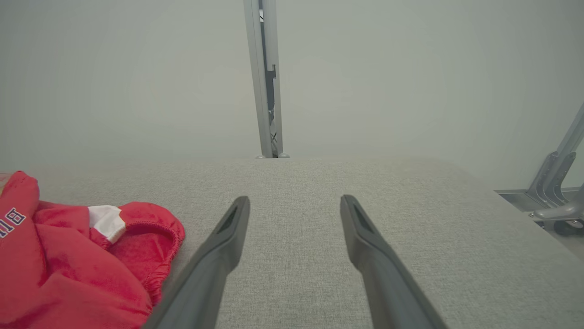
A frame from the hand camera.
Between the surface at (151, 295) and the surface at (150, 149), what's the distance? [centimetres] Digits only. 67.8
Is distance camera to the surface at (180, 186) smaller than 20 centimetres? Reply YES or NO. NO
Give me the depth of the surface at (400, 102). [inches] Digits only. 25.6
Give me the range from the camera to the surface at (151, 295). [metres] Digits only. 0.163
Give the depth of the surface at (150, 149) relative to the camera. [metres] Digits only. 0.713
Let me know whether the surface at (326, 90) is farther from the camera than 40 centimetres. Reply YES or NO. YES
